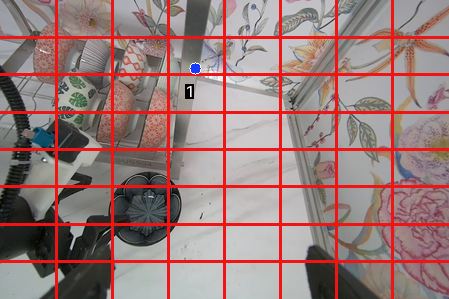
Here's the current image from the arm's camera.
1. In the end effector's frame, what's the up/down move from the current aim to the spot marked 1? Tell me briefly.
Just 2.3 inches up.
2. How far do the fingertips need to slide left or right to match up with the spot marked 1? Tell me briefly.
Something like 0.4 inches to the left.
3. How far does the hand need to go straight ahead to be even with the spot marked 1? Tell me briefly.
6.4 inches from the fingertips.
